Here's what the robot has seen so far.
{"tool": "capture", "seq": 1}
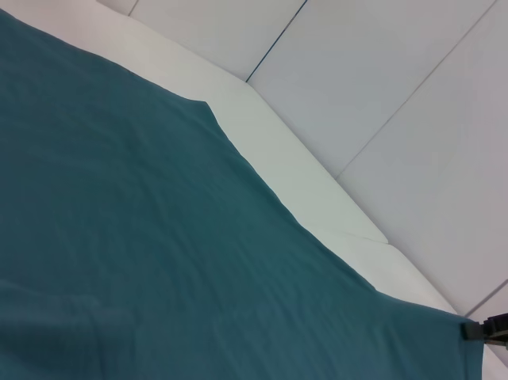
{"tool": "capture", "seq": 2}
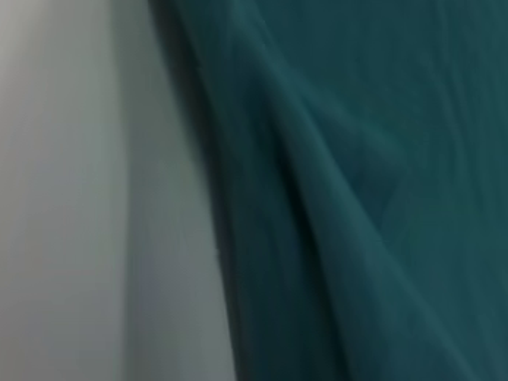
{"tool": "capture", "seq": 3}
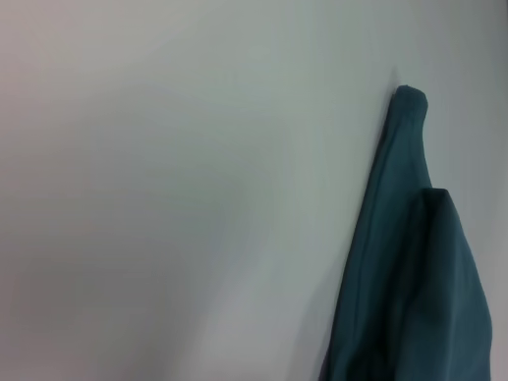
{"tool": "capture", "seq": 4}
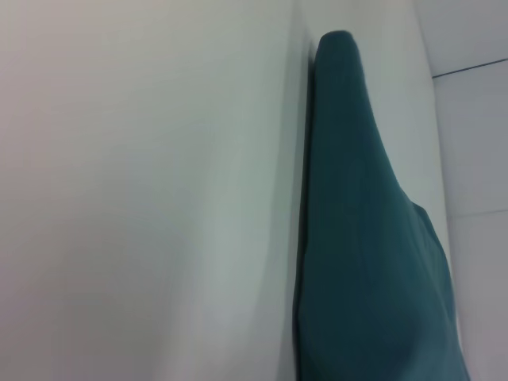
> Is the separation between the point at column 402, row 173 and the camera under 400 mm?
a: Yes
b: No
b
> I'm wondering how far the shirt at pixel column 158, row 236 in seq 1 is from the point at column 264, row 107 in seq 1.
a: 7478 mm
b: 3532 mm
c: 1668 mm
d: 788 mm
d
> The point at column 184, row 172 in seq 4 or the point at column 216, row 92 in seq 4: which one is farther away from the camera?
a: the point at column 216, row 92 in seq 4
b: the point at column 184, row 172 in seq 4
a
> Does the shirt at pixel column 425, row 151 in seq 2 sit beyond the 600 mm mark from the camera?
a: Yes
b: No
b
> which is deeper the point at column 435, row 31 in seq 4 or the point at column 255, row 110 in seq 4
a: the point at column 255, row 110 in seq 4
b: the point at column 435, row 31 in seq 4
b
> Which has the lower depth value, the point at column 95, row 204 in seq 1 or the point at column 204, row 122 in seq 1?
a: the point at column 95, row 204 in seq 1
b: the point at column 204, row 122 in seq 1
a
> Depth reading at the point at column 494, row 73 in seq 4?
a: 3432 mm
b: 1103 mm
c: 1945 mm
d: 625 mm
b
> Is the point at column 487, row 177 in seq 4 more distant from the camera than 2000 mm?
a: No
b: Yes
a
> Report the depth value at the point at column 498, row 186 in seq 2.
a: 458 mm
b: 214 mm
a
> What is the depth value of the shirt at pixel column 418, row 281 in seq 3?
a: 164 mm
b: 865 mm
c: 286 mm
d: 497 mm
c
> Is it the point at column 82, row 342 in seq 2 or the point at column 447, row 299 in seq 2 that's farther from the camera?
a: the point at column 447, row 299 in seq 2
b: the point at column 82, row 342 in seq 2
a
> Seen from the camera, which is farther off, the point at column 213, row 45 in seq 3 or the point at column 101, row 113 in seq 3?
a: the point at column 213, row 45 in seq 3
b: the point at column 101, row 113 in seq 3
a
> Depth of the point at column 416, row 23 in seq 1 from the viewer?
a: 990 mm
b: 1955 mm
a
